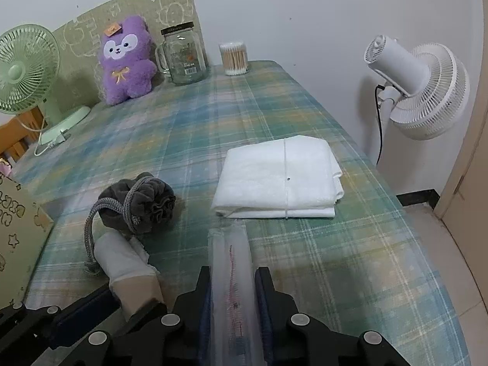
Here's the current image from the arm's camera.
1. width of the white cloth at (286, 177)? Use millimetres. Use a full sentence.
To fit around the white cloth at (286, 177), the fingers should spread 91 millimetres.
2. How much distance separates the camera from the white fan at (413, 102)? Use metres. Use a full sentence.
In this image, the depth of the white fan at (413, 102) is roughly 0.407 metres.
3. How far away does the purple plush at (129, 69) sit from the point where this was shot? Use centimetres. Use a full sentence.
The purple plush at (129, 69) sits 43.2 centimetres from the camera.
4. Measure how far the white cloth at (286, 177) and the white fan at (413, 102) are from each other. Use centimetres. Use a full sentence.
distance from the white cloth at (286, 177) to the white fan at (413, 102) is roughly 52.7 centimetres
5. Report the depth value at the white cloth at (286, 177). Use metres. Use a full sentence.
Relative to the camera, the white cloth at (286, 177) sits at a depth of 0.163 metres.
